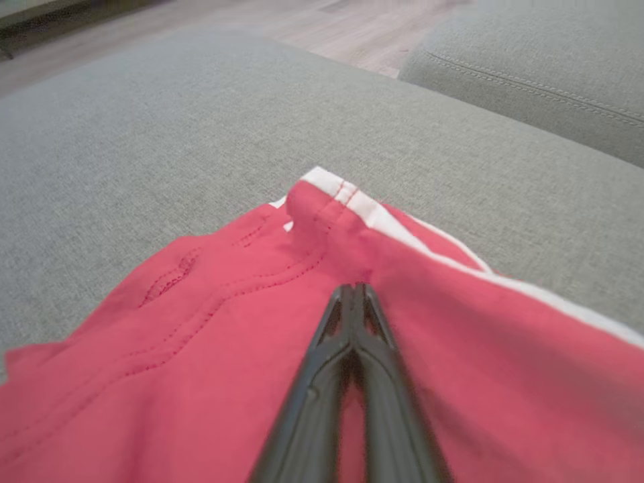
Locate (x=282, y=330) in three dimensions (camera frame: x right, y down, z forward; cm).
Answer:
(-1.3, 2.8, 10.5)

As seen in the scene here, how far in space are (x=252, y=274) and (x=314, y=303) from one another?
0.027 meters

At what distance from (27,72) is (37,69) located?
3.6cm

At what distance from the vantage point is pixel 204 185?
0.184m

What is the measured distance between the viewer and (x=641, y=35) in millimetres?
325

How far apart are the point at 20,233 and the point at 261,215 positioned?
0.431 feet

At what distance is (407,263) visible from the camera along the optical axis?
105 mm

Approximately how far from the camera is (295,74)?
286 millimetres

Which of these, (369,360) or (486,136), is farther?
(486,136)

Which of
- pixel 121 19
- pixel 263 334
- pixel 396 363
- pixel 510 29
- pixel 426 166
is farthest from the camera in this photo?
pixel 121 19

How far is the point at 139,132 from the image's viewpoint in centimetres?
23.3

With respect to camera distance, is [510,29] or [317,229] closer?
[317,229]

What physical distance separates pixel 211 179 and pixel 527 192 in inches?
6.53

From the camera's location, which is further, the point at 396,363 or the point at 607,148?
the point at 607,148

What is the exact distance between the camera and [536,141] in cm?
20.3

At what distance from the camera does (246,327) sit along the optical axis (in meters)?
0.107

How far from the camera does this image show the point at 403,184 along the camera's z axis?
0.561 ft

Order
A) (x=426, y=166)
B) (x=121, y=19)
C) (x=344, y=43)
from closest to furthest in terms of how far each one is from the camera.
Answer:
(x=426, y=166)
(x=344, y=43)
(x=121, y=19)

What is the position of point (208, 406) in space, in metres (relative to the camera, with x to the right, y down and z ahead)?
(-0.031, 0.045, 0.089)

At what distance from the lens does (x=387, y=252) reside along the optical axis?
4.34 inches

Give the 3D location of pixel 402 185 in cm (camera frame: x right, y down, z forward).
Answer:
(4.1, -2.9, 17.0)

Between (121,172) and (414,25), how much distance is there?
1.536 meters

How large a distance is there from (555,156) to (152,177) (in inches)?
9.22
